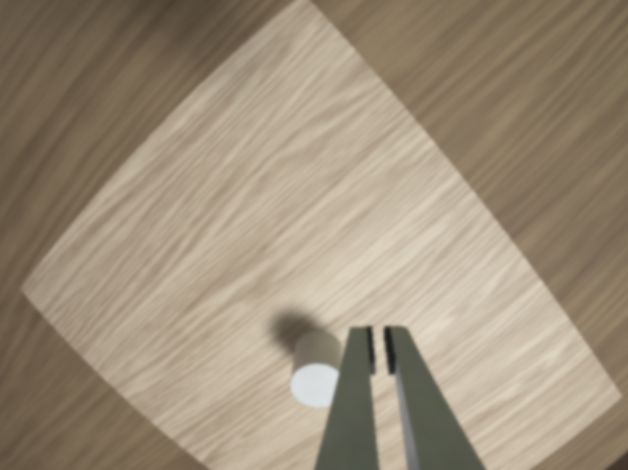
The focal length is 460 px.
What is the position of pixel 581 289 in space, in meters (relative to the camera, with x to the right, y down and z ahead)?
(0.205, 0.047, 0.316)

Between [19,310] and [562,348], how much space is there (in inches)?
17.84

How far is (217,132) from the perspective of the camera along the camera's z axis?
0.963 ft

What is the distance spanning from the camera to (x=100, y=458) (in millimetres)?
386

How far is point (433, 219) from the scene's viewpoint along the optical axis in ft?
0.998

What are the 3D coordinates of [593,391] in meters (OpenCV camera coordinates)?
(0.244, 0.145, 0.343)

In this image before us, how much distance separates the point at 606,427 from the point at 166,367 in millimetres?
402

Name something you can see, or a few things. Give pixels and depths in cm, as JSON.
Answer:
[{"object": "cylinder", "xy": [315, 367], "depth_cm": 28.8}]

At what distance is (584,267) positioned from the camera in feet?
1.020

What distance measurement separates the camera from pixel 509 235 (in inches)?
12.04

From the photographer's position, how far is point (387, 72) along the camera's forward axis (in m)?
0.278

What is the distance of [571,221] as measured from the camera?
301 millimetres

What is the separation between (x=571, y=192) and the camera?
295 mm
